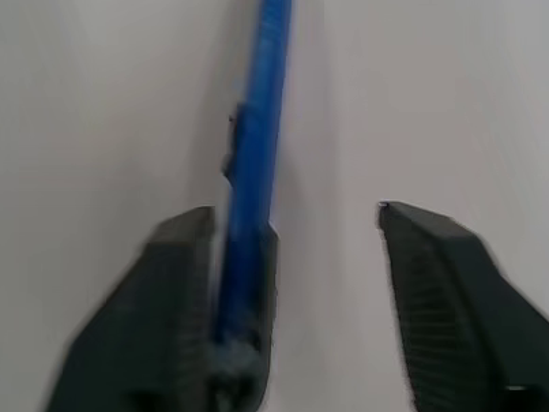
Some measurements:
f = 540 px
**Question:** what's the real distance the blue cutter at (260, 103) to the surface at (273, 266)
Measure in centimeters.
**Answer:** ~3.6 centimeters

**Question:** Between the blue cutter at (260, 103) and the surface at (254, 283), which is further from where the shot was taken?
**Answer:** The blue cutter at (260, 103) is the farther one.

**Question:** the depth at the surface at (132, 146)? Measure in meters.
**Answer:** Around 0.116 meters.

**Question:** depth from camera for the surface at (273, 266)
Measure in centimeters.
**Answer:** Estimated at 9.4 centimeters.

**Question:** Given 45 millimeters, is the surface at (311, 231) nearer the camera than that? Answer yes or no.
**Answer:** No

